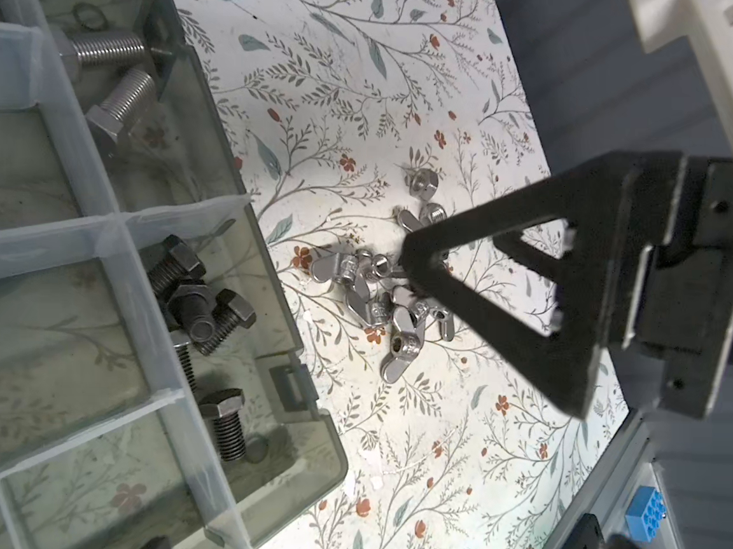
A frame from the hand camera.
The camera depth at point column 440, row 131 is 436 millimeters.
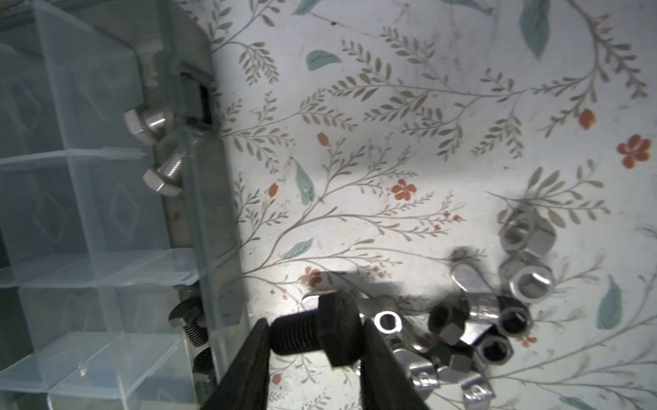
The camera depth at point column 425, row 178 is 158 millimeters.
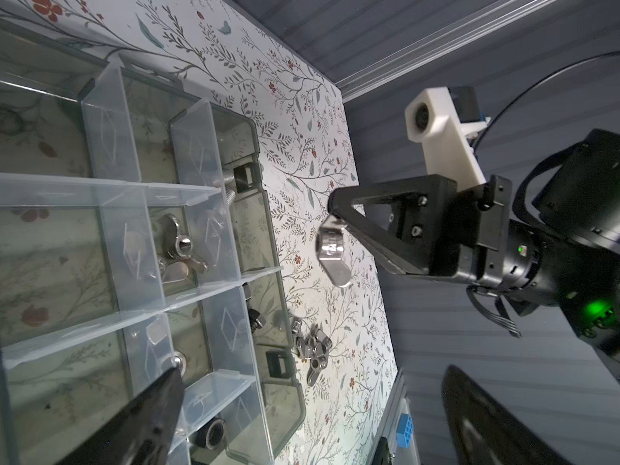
The camera depth at point column 262, row 233 is 278 millimeters.
